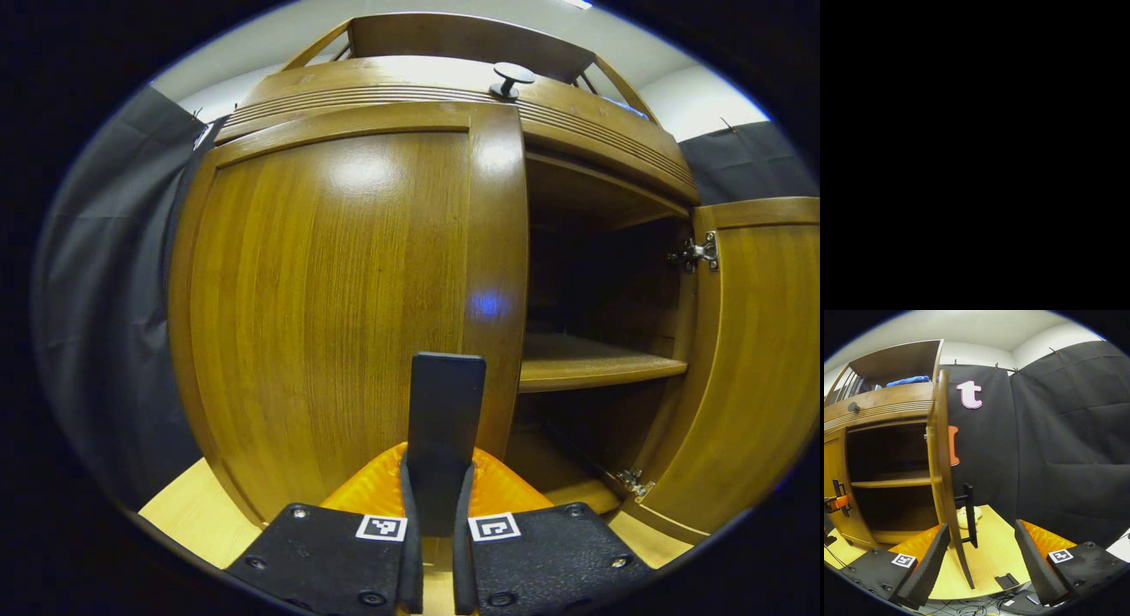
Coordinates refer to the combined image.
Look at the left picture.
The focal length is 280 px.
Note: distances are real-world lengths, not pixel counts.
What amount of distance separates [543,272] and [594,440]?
0.384 m

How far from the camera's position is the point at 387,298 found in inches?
6.31

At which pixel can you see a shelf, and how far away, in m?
[591,364], 0.233 m

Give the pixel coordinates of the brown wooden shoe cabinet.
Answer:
[591,103]

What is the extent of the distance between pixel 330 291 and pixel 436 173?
108mm

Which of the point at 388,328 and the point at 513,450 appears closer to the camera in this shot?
the point at 388,328

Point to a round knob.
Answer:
(512, 78)

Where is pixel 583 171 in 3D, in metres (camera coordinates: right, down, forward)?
(0.151, -0.142, 0.180)

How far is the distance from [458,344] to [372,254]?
0.079 metres

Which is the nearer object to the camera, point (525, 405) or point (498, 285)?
point (498, 285)

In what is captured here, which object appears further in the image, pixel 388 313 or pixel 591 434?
pixel 591 434

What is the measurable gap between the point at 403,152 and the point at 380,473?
20.3cm

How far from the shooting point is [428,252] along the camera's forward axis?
0.159 m

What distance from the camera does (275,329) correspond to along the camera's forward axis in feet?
0.537

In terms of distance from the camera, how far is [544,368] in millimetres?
226

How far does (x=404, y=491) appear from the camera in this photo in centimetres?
8.2

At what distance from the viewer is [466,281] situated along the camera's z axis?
0.517ft

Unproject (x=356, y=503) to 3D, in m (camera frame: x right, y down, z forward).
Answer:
(-0.022, 0.079, 0.073)

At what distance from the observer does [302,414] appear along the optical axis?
16.5 centimetres

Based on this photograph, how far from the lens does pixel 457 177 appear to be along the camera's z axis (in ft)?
0.506
